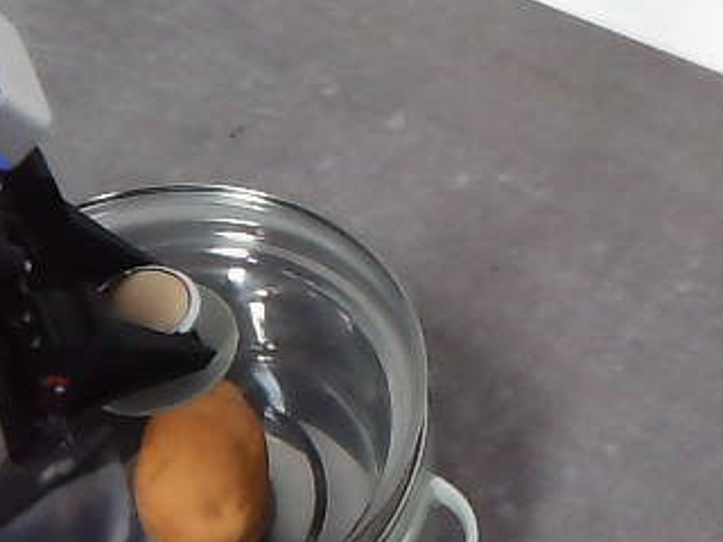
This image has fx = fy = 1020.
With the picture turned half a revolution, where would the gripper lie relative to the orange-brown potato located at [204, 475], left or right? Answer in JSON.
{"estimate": "left"}
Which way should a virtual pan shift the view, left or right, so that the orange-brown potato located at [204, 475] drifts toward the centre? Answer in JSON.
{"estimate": "left"}
